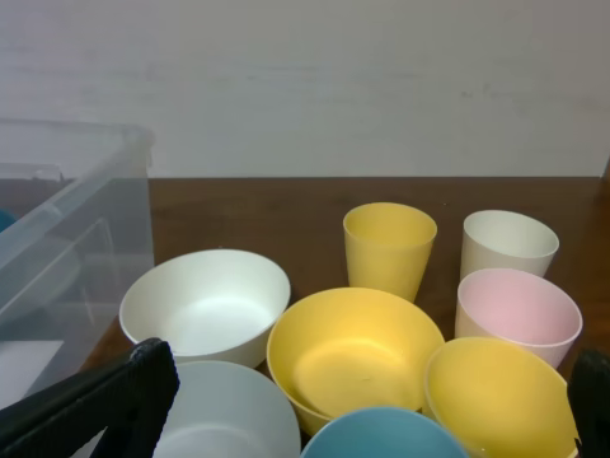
Q1. To slide the white bowl @ (207, 303) away from the centre of the photo, which side of it should you push on, right or left?
A: right B: left
A1. A

Q2. Suppose a fan blew on the pink cup @ (515, 307) from the side that faces the centre of the picture. Which way would it get pushed, left or right?
A: right B: left
A2. A

Q3. For a viewer looking at a mirror reflection of this photo, which item sits on the left-hand side, the pink cup @ (515, 307) or the light blue cup @ (379, 431)?
A: the light blue cup B: the pink cup
A3. B

Q4. Bucketing x into two bins where bin 0 is the right half, which does the part of the white bowl @ (207, 303) fall in, column 1 or column 0?
A: column 0 B: column 1
A4. B

